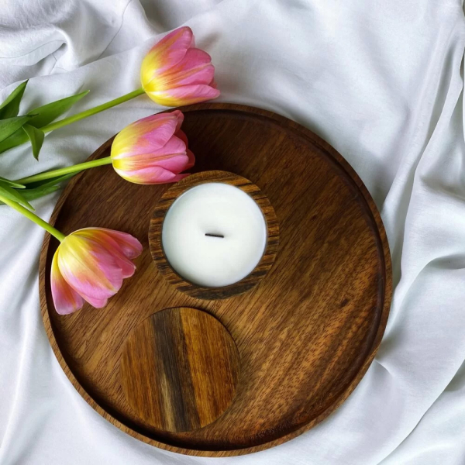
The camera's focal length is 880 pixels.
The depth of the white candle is 686 mm.
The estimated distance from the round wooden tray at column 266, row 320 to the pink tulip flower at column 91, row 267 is 152 mm.
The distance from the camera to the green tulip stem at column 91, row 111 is 730 mm.
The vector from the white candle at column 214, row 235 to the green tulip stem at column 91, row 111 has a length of 152 mm.
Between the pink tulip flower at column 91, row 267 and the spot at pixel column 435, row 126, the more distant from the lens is the spot at pixel column 435, row 126.
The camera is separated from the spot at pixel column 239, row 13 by 777 mm.
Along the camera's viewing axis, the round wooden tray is 725 mm out.
